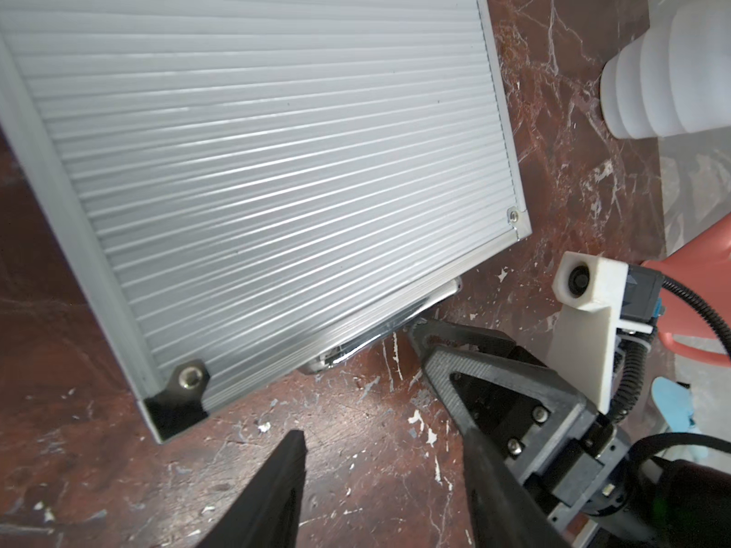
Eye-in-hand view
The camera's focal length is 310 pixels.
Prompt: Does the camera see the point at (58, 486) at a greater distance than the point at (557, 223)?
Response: no

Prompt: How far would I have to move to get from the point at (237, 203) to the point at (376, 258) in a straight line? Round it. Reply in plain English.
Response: Estimated: 6 centimetres.

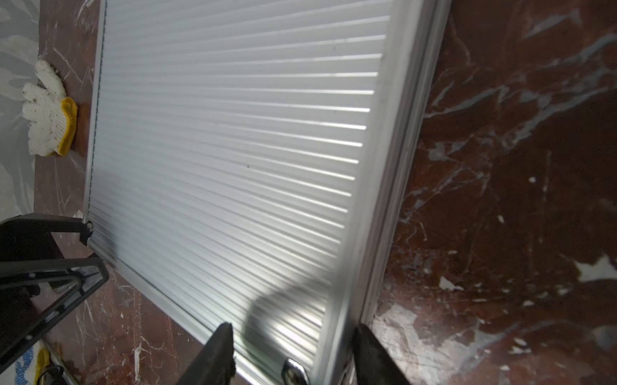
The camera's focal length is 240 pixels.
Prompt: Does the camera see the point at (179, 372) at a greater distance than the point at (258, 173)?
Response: yes

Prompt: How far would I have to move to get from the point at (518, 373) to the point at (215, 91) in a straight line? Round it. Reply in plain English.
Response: Estimated: 18 centimetres.

